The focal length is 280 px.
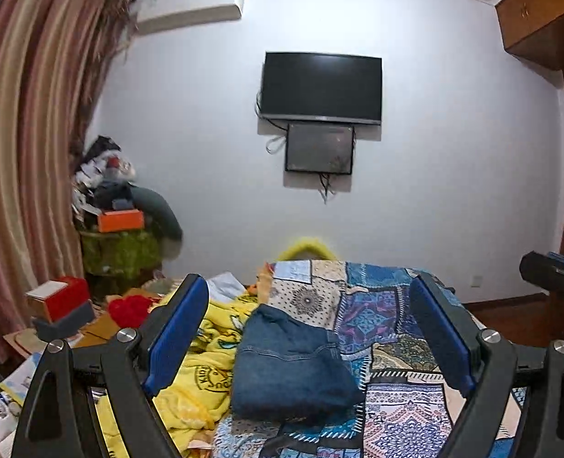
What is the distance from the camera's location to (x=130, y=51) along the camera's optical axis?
1.62m

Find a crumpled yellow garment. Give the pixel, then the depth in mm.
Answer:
(198, 364), 548 mm

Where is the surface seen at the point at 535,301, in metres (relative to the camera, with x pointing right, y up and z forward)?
(2.121, -0.701, 1.604)

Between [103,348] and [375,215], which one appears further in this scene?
[375,215]

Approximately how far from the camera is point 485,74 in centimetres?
135.8

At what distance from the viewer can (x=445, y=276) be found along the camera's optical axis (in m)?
1.69

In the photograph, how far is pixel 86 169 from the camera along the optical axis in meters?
1.56

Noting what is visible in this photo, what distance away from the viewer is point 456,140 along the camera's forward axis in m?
1.49

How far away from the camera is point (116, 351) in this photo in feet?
0.23

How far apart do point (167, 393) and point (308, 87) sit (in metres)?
1.59

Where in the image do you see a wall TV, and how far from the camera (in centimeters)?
[320,88], 147.9 centimeters

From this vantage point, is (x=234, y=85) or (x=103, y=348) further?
(x=234, y=85)

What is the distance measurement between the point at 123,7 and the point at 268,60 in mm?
1381

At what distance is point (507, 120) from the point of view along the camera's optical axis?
140.3 centimetres

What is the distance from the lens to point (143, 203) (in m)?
1.50

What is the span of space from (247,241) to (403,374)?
1.39 m

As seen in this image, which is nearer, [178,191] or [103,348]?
[103,348]

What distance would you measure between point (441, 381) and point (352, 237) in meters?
1.28

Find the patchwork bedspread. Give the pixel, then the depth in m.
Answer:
[403,423], 0.378 m

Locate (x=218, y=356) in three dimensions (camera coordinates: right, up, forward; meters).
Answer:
(-0.145, -0.285, 0.572)
